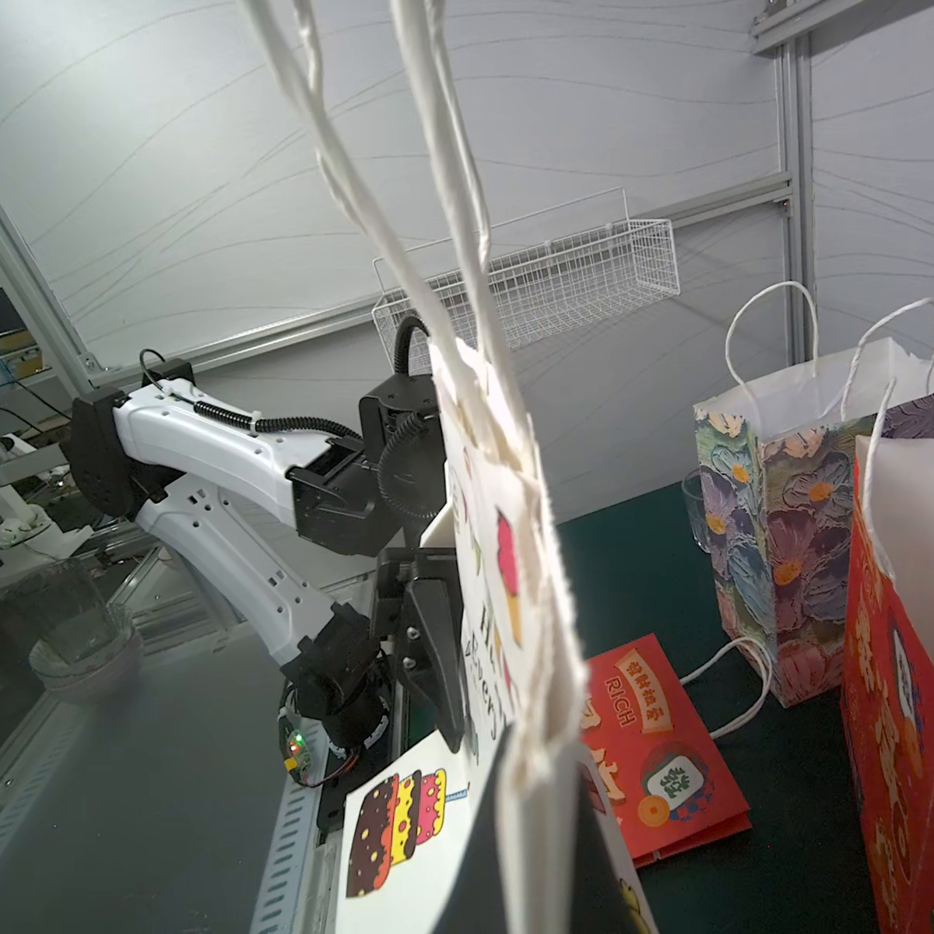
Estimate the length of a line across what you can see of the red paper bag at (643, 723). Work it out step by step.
Real span: about 20.1 cm
Endpoints: (613, 650), (696, 846)
Span in the image = sqrt((696 - 613)^2 + (846 - 650)^2) = 213 px
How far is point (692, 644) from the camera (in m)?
0.605
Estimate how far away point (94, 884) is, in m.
0.518
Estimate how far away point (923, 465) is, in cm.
35.5
